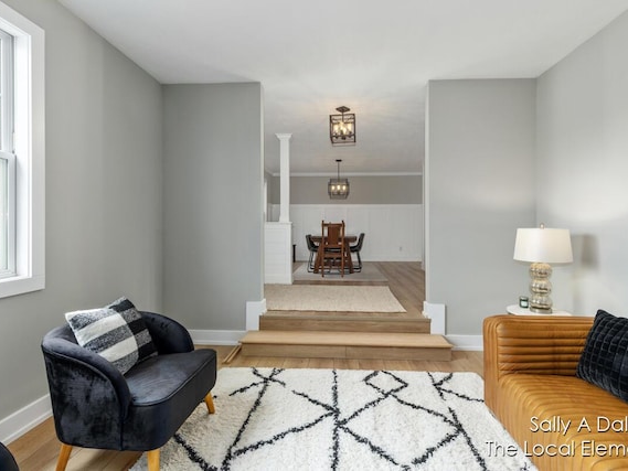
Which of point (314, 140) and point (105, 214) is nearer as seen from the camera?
point (105, 214)

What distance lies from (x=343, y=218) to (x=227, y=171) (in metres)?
6.21

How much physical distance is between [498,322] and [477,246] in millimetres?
1544

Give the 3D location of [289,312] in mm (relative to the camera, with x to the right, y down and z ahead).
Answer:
(-265, 849, 3770)

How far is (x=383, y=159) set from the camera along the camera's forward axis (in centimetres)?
762

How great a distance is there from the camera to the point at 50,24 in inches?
88.4

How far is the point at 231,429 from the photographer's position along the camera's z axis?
2.03 m

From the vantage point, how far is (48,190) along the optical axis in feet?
7.34

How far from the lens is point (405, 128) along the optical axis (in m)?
5.14

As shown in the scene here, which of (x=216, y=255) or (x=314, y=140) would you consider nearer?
(x=216, y=255)

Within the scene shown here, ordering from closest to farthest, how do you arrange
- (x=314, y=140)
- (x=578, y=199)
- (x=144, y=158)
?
(x=578, y=199), (x=144, y=158), (x=314, y=140)

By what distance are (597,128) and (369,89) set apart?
2042 mm

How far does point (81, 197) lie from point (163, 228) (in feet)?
3.75

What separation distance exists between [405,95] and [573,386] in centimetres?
316

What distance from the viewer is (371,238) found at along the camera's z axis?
9.45m

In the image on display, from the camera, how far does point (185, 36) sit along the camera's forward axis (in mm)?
2691

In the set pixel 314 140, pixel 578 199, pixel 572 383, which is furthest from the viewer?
pixel 314 140

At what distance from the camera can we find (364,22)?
2.45 metres

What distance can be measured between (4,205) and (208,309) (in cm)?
198

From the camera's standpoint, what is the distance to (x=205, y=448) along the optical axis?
6.10 feet

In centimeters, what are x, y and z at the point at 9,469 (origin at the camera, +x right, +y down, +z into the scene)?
(-93, 72, 106)

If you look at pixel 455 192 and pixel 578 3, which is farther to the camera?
pixel 455 192

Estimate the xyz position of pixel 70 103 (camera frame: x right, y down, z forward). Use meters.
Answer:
(-1.70, -0.92, 2.42)
